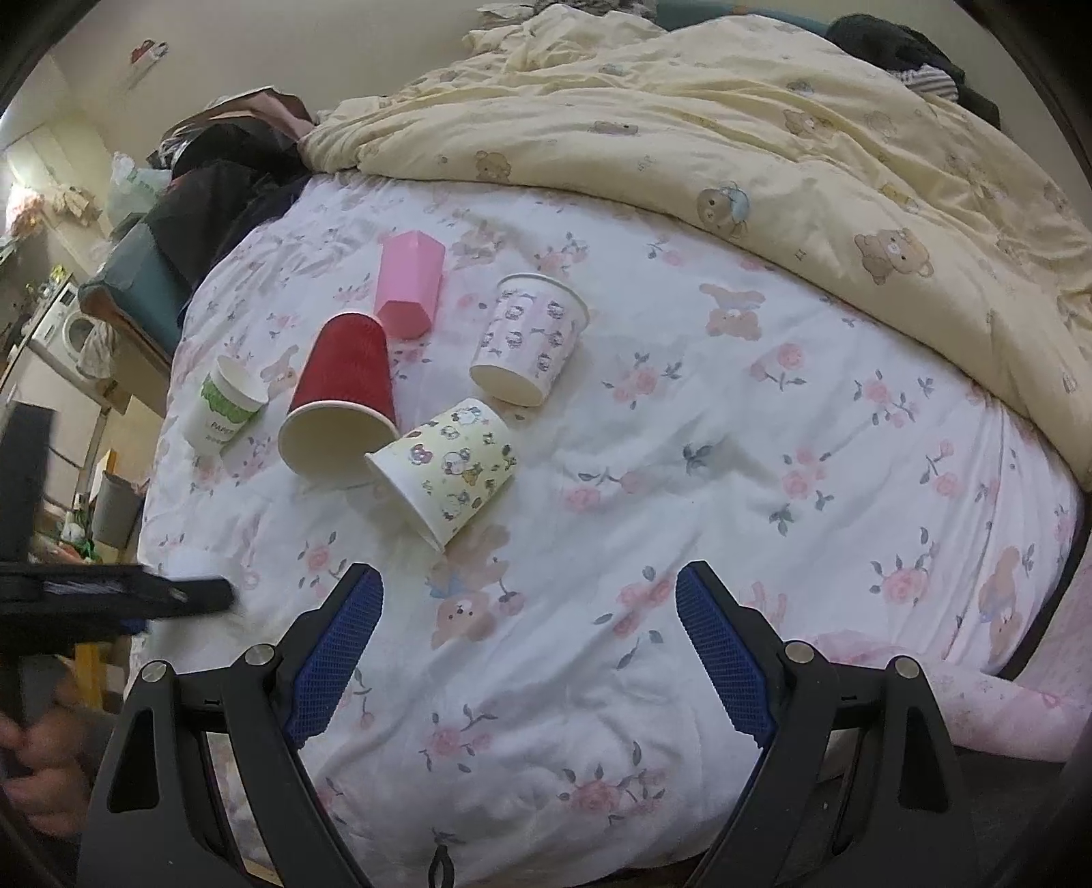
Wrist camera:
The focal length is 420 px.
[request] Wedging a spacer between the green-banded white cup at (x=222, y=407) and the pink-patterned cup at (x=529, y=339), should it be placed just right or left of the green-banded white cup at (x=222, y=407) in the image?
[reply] Right
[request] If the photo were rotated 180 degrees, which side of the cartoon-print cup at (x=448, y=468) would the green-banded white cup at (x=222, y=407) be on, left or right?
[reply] Right
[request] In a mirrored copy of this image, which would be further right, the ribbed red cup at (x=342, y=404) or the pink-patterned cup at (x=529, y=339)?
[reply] The ribbed red cup
